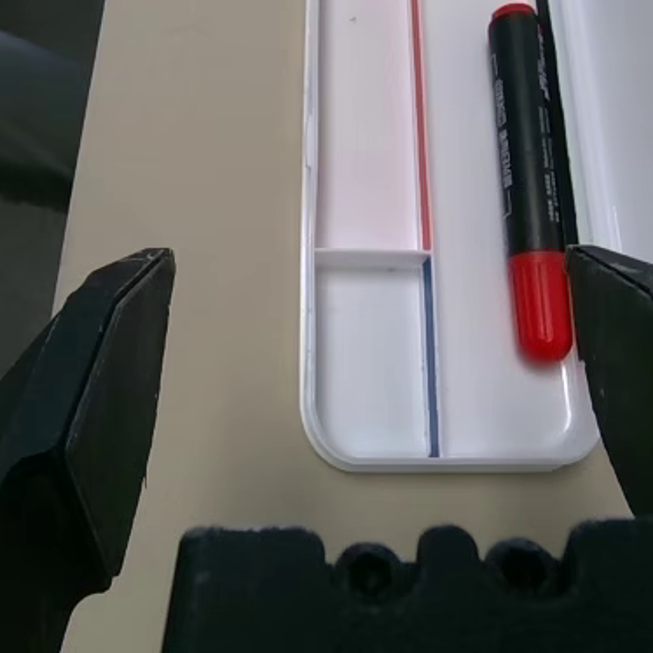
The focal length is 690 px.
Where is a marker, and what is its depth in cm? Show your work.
Pixel: (529, 182)
Edge pixels: (501, 187), (556, 182)
Size in pixels = √((556 - 501)² + (187 - 182)²) = 55 px
Actual size ≈ 1.7 cm
Depth = focal length · actual size / size in pixels = 690 · 1.7 / 55 = 21.3 cm
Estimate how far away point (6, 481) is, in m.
0.070
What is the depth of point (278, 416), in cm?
20.2
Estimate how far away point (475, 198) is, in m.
0.229
